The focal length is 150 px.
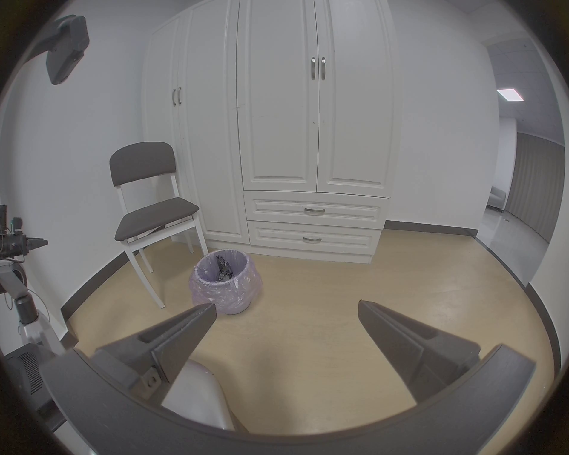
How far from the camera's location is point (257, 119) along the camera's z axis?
2.144 feet

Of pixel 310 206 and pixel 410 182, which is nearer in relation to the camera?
pixel 310 206

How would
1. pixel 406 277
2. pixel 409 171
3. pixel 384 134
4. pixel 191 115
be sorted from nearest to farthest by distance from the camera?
pixel 384 134, pixel 191 115, pixel 406 277, pixel 409 171

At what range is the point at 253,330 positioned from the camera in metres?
0.58

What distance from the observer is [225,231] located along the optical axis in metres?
1.01

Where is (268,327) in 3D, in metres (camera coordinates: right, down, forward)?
(-0.066, 0.426, 0.593)

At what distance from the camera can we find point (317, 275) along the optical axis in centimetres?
86.6

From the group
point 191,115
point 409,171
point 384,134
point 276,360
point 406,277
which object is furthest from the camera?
point 409,171

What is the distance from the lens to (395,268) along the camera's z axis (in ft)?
2.85

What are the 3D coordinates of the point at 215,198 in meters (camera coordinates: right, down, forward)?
(-0.425, -0.181, 0.898)

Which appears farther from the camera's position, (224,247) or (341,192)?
(224,247)

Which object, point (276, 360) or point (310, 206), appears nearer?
point (276, 360)

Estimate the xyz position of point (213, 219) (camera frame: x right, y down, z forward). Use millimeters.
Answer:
(-475, -51, 980)

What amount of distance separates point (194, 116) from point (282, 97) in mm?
508

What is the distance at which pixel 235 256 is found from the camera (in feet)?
2.26

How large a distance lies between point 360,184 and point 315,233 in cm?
36.7

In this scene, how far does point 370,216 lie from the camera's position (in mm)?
770

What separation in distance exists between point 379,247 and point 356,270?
0.36 m

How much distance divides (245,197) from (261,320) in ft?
2.09

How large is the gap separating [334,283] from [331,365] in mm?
428

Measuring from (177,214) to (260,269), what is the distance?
556 millimetres

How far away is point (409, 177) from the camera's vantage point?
107.9 centimetres

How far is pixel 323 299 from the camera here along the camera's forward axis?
0.71 metres
